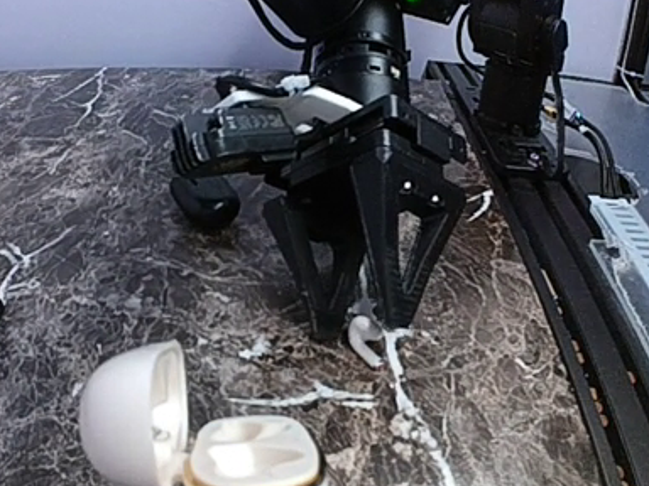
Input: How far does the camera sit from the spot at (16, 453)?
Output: 226 mm
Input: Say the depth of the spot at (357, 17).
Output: 301 mm
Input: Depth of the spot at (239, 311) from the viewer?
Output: 322 mm
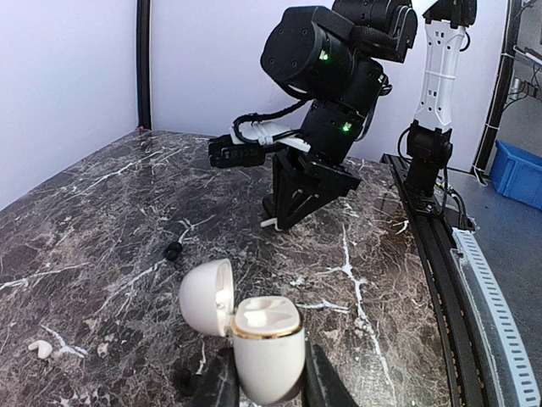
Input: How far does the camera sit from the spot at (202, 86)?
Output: 772 mm
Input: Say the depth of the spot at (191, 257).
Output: 349 mm
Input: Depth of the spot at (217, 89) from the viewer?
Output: 766 mm
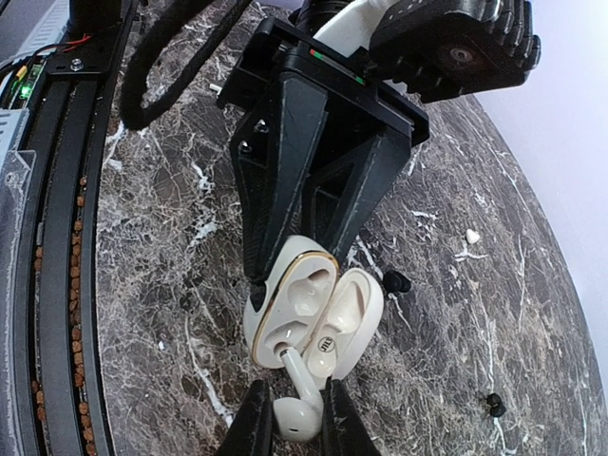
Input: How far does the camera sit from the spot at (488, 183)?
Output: 450 mm
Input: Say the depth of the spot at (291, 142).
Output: 118 mm
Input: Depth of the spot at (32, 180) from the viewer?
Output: 192 mm
